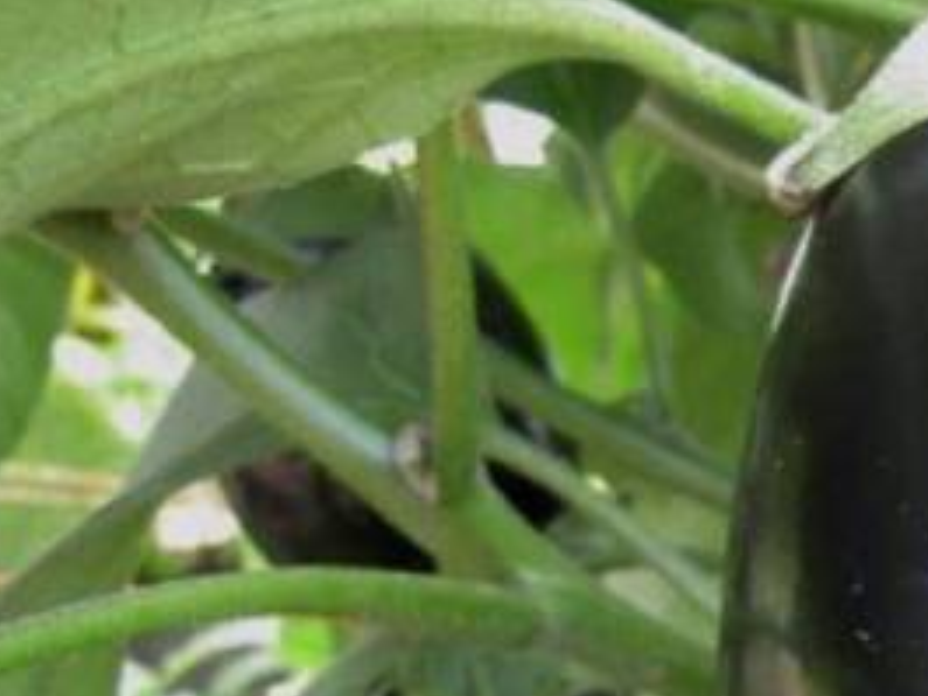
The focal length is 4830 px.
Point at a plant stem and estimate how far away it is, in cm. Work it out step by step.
Position in the image: (260, 375)
Opposite edges: (54, 218), (485, 564)
Size in pixels = sqrt((485 - 54)^2 + (564 - 218)^2) = 553 px
Real size: about 9.1 cm
Depth = focal length * real size / size in pixels = 4830 * 9.1 / 553 = 79.5 cm
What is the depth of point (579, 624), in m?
0.807
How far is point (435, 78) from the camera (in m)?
0.679
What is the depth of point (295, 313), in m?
0.891
